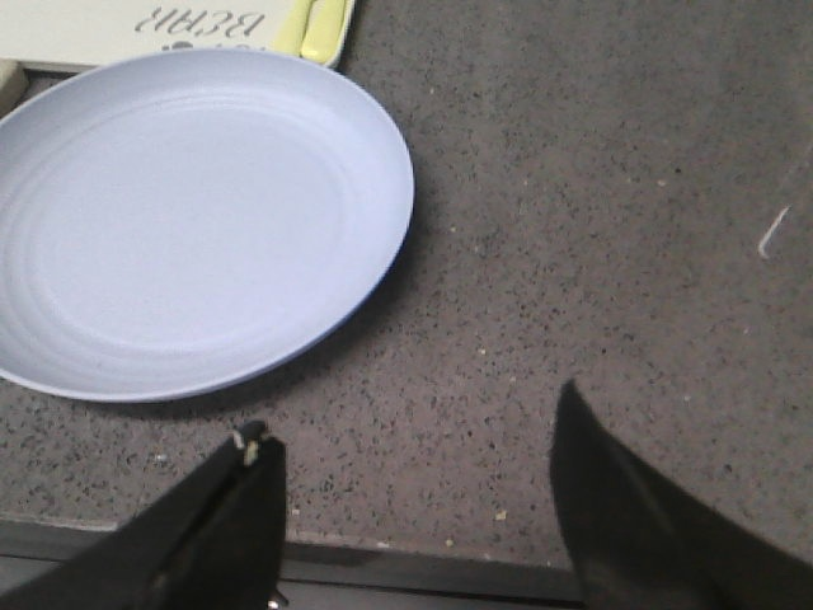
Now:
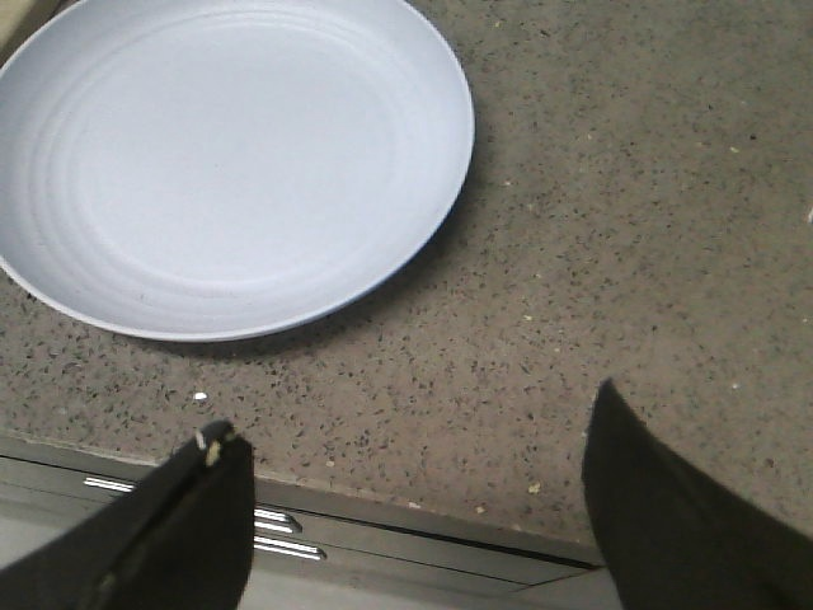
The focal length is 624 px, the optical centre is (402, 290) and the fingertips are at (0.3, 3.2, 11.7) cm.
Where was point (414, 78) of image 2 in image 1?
[357, 143]
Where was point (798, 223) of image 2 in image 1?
[728, 243]
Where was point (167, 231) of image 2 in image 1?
[123, 301]
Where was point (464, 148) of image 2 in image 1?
[405, 200]
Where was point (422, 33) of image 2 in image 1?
[361, 103]
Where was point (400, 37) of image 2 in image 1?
[341, 108]
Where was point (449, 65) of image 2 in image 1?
[387, 129]
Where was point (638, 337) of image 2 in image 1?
[589, 360]
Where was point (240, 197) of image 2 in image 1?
[195, 263]
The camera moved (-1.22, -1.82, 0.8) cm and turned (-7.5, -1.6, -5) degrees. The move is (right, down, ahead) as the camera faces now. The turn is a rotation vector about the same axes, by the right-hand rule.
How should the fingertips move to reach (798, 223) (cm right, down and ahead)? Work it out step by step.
Same point in image 1: (728, 243)
Lens distortion: small
Without the rotation = (728, 243) rotated by (7.5, 1.6, 5) degrees = (762, 189)
Parallax in x = 762 − 798 = -36 px
Pixels from centre = 762 − 402 = 360 px
Depth = (focal length × move right − pixels from centre × move ahead) / parallax = (624 × (-1.22) − 360 × 0.8) / (-36) = (-761.28 − 288) / (-36) = -1049.28 / (-36) = 29.1 cm
Right of the camera ≈ 18.2 cm
Down from the camera ≈ -3.1 cm
Offset = (right, down, depth) − fingertips = (18.2, -3.1, 29.1) − (0.3, 3.2, 11.7) = (17.9, -6.3, 17.4) cm
If I closed now, would that point be between the fingertips? no
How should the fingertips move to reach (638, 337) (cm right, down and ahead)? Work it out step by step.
Same point in image 1: (589, 360)
Lens distortion: small
Without the rotation = (589, 360) rotated by (7.5, 1.6, 5) degrees = (603, 295)
Parallax in y = 295 − 337 = -42 px
Pixels from centre = 295 − 290 = 5 px
Depth = (focal length × move down − pixels from centre × move ahead) / parallax = (624 × (-1.82) − 5 × 0.8) / (-42) = (-1135.68 − 4) / (-42) = -1139.68 / (-42) = 27.1 cm
Right of the camera = (x − centre x) × depth / focal length = (638 − 402) × 27.1 / 624 = 10.2 cm
Down from the camera = (y − centre y) × depth / focal length = (337 − 290) × 27.1 / 624 = 2.0 cm
Offset = (right, down, depth) − fingertips = (10.2, 2.0, 27.1) − (0.3, 3.2, 11.7) = (9.9, -1.2, 15.4) cm
If I closed now, would that point be between the fingertips? no
